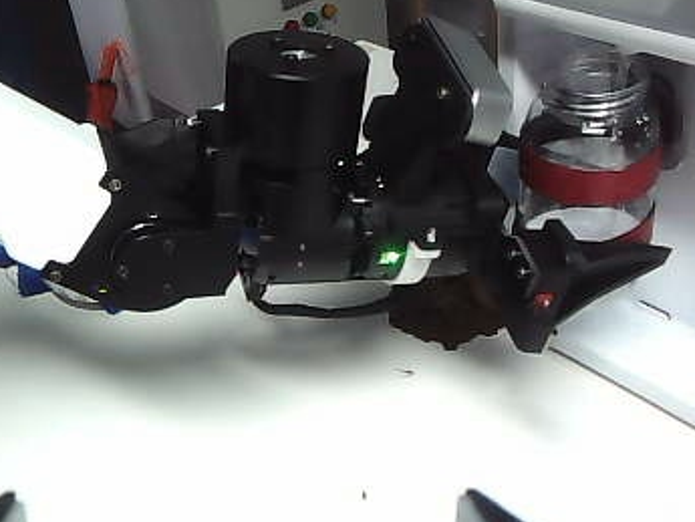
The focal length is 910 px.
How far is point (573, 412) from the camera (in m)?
0.519
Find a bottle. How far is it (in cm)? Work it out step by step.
Location: (589, 136)
Edges: (591, 51), (591, 240)
Apparent span = 240 − 51 = 189 px
Real span ≈ 9.1 cm
Distance = focal length × real span ÷ apparent span = 910 × 9.1 ÷ 189 = 43.8 cm
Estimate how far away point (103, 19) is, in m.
2.359
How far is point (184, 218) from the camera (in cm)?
42.8
